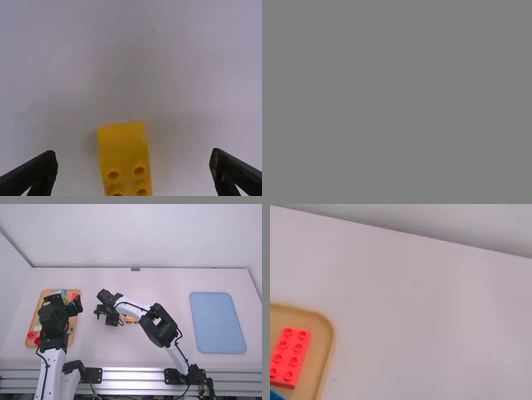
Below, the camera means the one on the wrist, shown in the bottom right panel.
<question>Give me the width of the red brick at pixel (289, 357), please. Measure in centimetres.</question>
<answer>3.2 cm.</answer>
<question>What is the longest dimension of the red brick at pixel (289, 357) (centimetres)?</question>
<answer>6.3 cm.</answer>
